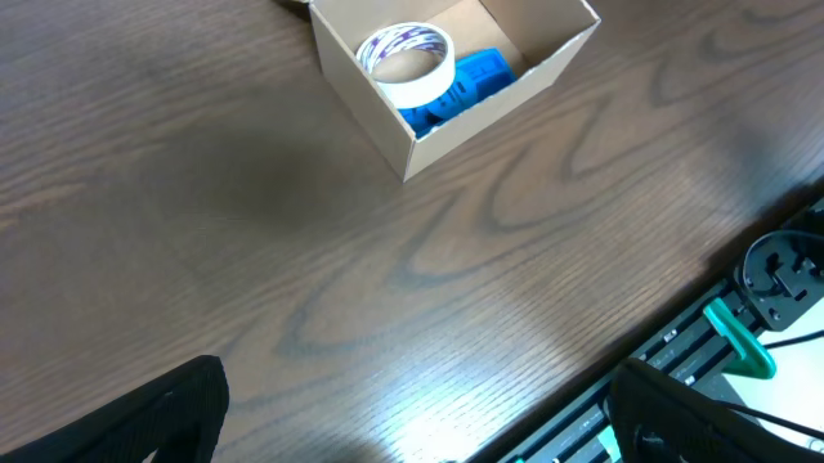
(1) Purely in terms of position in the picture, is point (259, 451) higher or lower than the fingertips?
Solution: lower
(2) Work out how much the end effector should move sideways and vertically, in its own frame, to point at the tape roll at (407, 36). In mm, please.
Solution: left by 9; up by 65
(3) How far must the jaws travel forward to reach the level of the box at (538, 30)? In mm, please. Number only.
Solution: 369
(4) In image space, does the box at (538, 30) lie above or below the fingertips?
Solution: above
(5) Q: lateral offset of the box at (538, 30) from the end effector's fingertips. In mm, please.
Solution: right by 116
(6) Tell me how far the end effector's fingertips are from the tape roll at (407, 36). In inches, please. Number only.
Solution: 15.0
